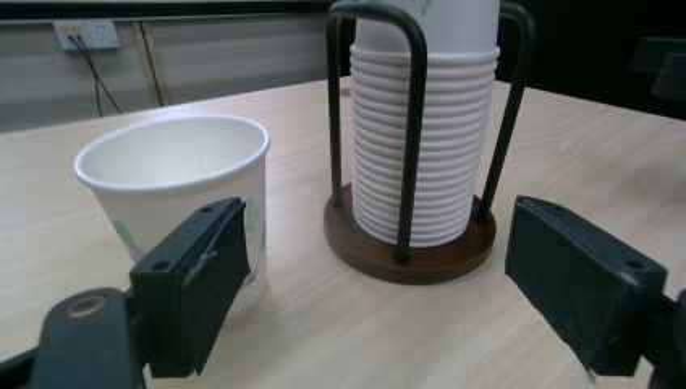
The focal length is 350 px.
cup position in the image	<177, 195>
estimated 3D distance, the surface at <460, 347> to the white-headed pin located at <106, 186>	Not in view
